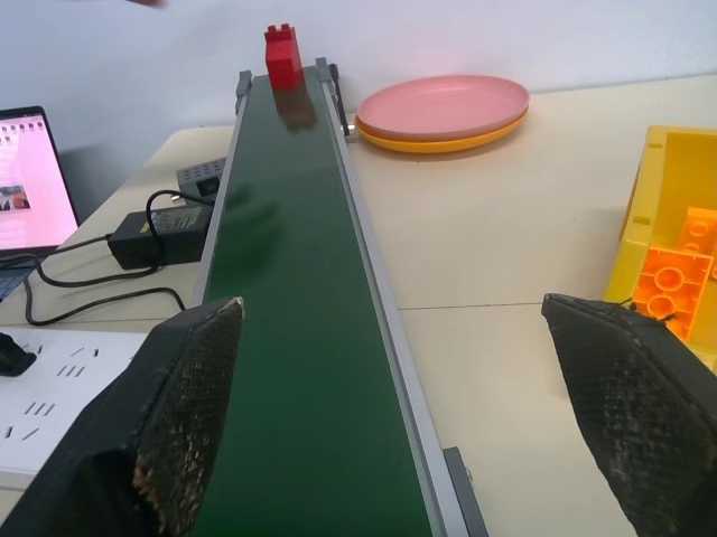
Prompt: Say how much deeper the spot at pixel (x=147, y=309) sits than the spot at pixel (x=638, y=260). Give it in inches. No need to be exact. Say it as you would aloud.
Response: six inches

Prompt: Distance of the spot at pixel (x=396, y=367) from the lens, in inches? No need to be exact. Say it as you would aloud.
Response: seven inches

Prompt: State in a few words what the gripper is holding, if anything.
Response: Nothing, it's empty

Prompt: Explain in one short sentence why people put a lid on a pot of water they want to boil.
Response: A lid traps heat so the water boils sooner.

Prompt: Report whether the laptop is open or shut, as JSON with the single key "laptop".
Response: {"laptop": "open"}

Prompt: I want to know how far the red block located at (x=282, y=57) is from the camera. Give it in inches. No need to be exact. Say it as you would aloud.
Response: twenty inches

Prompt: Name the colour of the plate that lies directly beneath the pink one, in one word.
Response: Orange

